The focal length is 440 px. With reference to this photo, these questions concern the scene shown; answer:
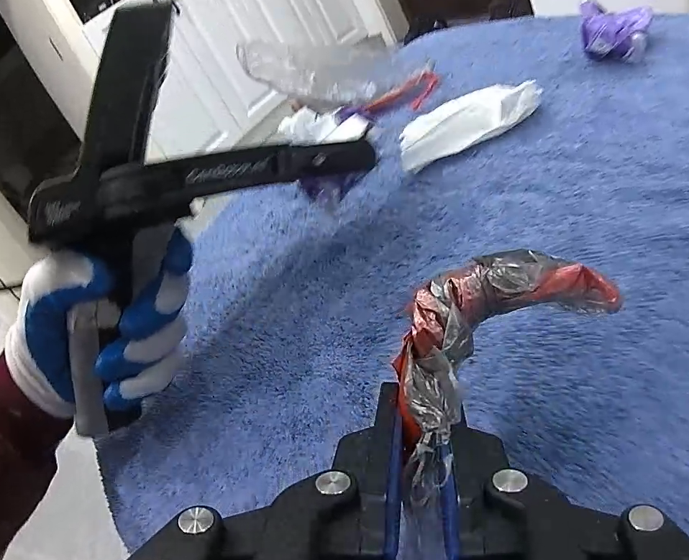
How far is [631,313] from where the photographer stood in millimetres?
150

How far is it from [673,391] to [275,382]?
180 mm

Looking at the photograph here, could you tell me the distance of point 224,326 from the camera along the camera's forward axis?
0.905 ft

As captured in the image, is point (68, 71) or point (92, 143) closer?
point (92, 143)

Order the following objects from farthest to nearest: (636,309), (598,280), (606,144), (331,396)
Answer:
(606,144)
(331,396)
(636,309)
(598,280)

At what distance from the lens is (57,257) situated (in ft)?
0.528

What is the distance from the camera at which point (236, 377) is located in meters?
0.238

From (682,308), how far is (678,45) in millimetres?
289

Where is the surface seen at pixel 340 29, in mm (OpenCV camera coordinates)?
(-68, -1355, 2135)

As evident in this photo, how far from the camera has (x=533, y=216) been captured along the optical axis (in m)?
0.213

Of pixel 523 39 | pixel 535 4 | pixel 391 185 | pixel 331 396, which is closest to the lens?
pixel 331 396

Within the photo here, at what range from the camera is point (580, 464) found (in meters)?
0.124

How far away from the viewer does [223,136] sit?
5.869 ft

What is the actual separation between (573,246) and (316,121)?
22.2 cm

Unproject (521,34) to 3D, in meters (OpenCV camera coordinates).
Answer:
(0.180, -0.268, 0.398)

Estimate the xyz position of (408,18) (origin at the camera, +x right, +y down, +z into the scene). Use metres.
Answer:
(0.313, -1.520, 2.234)

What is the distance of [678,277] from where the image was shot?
0.481 ft

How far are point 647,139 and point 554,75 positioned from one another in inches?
5.17

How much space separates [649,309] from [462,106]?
195mm

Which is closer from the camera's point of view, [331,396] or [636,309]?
[636,309]

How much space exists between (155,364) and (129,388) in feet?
0.061

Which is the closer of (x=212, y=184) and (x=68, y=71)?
(x=212, y=184)

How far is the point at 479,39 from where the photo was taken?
438mm
